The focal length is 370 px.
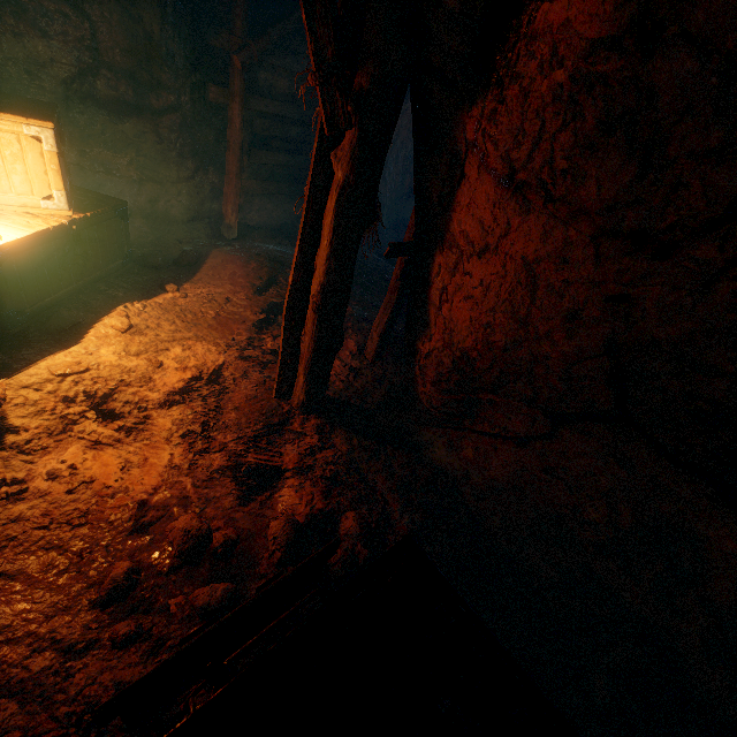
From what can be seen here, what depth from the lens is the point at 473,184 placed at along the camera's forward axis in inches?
94.5

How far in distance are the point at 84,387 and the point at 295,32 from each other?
6471 mm

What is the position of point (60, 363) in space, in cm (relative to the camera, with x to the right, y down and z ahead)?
(-293, -5, 351)

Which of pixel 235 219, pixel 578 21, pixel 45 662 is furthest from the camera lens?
pixel 235 219

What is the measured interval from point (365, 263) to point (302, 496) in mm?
5951

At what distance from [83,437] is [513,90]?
404 cm

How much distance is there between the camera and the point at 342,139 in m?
2.69

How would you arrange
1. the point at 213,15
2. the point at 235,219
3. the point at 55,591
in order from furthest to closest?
the point at 235,219, the point at 213,15, the point at 55,591

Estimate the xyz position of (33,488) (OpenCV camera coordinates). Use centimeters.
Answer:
(-251, 90, 277)

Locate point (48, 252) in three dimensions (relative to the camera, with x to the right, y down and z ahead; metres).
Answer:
(-3.37, -1.22, 3.89)

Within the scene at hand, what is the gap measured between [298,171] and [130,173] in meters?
3.17

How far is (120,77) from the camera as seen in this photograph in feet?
17.2

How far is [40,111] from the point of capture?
3727 millimetres

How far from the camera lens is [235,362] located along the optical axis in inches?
174

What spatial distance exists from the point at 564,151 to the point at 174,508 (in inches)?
138

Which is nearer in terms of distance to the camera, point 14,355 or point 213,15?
point 14,355

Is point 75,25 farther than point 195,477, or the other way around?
point 75,25

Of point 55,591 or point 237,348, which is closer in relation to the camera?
point 55,591

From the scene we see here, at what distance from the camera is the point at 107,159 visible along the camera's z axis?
5.79 meters

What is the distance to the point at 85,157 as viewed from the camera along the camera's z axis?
5.55m

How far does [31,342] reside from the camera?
3.68 m

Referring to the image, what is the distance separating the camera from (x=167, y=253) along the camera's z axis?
614cm

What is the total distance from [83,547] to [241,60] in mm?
6531
